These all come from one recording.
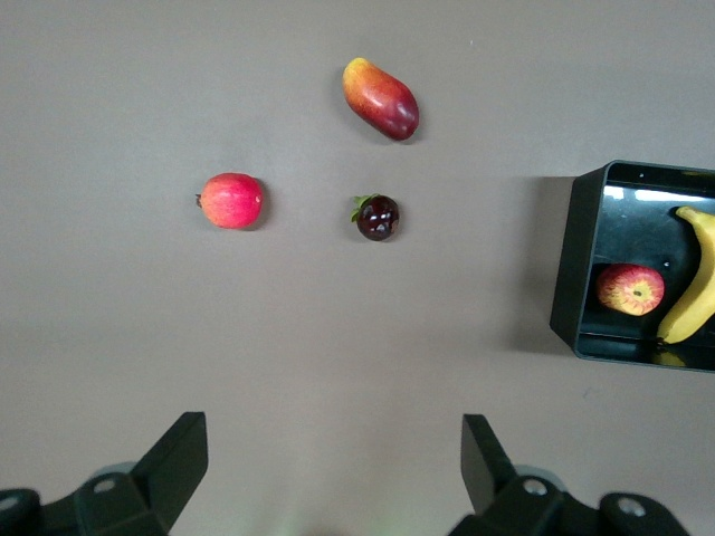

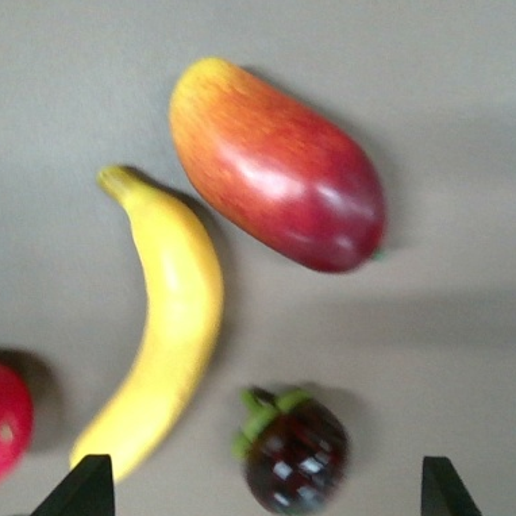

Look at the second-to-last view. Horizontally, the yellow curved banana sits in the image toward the right.
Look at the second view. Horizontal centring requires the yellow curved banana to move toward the right.
